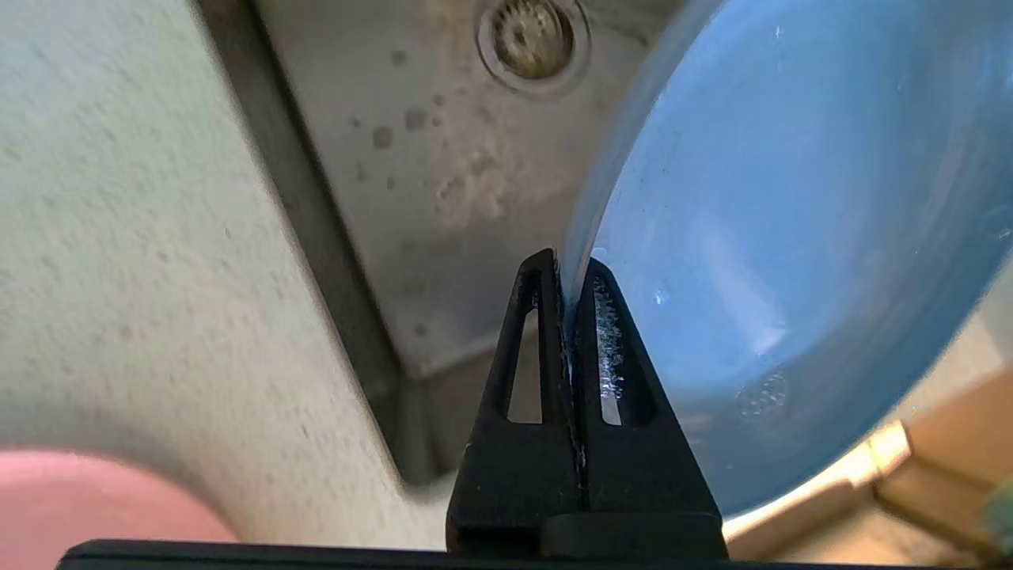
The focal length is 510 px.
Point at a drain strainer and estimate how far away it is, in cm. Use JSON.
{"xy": [533, 30], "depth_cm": 51.5}
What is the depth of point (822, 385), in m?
0.211
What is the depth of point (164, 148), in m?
0.241
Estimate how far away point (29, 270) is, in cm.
23.1
